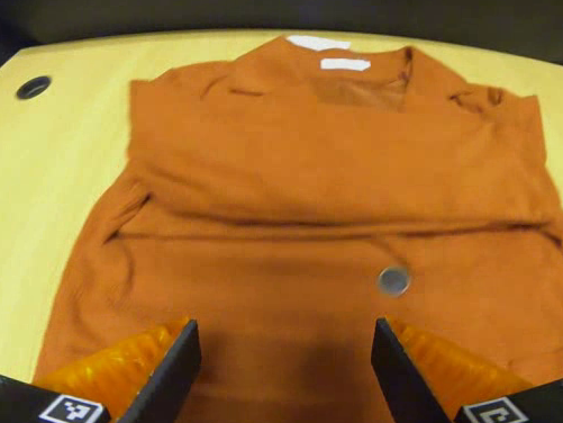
depth check: point <428, 158> vs point <472, 365>, which is farther
Answer in a sentence.
Of point <428, 158> and point <472, 365>, the camera is farther from point <428, 158>.

Which one's nearer, point <390, 308> or point <324, 191>? Answer in a sentence.
Comparing point <390, 308> and point <324, 191>, the smaller distance from the camera belongs to point <390, 308>.

Give the depth of the rust-orange knit button-front garment seen at <321, 222> relative to the camera. Report lengths in centimeters. Answer in a sentence.
Along the camera's viewing axis, the rust-orange knit button-front garment seen at <321, 222> is 20.9cm out.

For this image, is point <390, 86> less than 70cm away from the camera? Yes or no?
yes

What's the distance to point <164, 194> from the camera position? Report lengths in centimeters. Tell me briefly.
The scene depth at point <164, 194> is 21.9cm.

